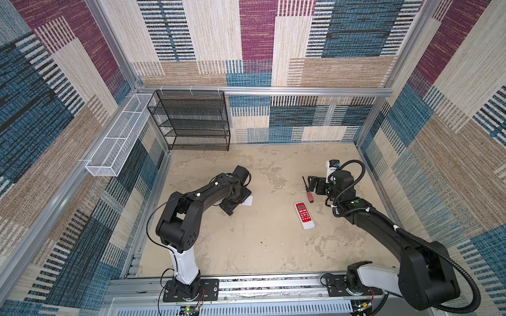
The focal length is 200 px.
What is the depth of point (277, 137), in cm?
124.6
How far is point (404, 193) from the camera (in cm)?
90.2
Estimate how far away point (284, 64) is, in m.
0.898
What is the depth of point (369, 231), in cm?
56.8
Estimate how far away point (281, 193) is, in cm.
102.2
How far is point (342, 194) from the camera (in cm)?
66.2
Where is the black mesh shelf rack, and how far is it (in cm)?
(188, 120), 112.5 cm
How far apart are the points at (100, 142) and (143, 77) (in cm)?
39.5
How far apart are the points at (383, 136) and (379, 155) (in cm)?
10.7
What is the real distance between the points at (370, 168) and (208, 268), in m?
1.012
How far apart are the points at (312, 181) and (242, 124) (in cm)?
56.1
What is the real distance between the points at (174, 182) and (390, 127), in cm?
114.1
